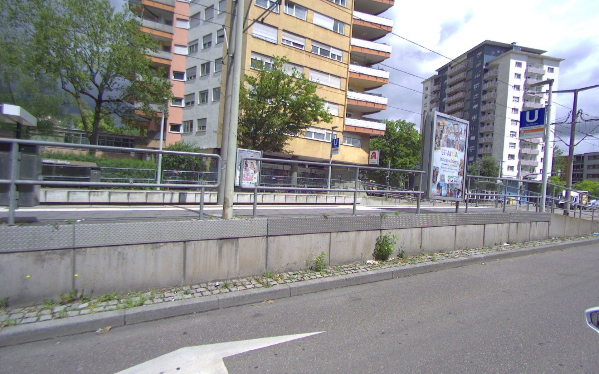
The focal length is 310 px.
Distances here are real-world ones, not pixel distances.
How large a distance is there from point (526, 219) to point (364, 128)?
25.4m

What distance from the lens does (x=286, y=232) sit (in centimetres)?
489

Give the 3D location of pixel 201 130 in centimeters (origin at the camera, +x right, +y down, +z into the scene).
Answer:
(-1019, -570, 3115)

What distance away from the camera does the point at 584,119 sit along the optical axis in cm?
2340

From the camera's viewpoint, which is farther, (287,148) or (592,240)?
(287,148)

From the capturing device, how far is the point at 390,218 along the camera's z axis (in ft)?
20.1

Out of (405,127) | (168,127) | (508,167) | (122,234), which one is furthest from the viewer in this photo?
(508,167)

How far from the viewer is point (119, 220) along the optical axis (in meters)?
3.77

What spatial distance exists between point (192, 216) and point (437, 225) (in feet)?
17.2

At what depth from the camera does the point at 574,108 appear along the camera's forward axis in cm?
2388

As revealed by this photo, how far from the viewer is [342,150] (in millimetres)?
32998

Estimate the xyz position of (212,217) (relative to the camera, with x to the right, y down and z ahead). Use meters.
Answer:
(-1.30, 0.39, 4.52)

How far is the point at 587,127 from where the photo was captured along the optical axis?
23001mm

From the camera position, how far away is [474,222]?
765 centimetres

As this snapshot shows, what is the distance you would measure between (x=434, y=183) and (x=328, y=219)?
3.08 meters

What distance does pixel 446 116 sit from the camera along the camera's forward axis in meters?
7.10

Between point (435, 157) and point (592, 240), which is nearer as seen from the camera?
point (435, 157)

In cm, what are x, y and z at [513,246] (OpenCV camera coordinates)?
(529, 138, 766)

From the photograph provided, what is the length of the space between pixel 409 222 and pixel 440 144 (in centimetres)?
196

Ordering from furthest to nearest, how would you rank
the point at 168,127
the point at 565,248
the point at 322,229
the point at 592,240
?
the point at 168,127
the point at 592,240
the point at 565,248
the point at 322,229

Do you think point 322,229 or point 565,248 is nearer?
point 322,229

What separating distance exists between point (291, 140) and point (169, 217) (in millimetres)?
26458

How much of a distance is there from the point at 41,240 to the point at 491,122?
308ft
